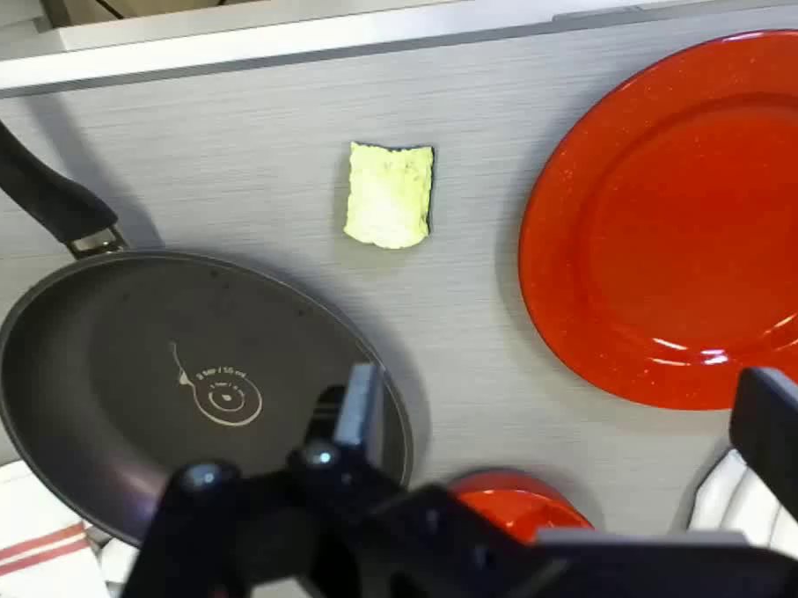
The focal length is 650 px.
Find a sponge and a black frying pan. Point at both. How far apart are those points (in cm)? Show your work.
Sponge: at (389, 195), depth ≈ 40.7 cm
Black frying pan: at (135, 379), depth ≈ 53.7 cm
Difference in the image plane ≈ 25.5 cm
Depth difference = 53.7 − 40.7 = 13.0 cm
Distance = √(difference in the image plane² + depth difference²) = √(25.5² + 13.0²) = 28.6 cm
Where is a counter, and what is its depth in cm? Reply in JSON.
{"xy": [468, 281], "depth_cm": 46.0}
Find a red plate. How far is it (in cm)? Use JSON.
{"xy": [741, 221], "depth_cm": 41.6}
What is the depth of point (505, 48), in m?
0.375
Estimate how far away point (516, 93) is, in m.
0.387
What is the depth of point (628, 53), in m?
0.370
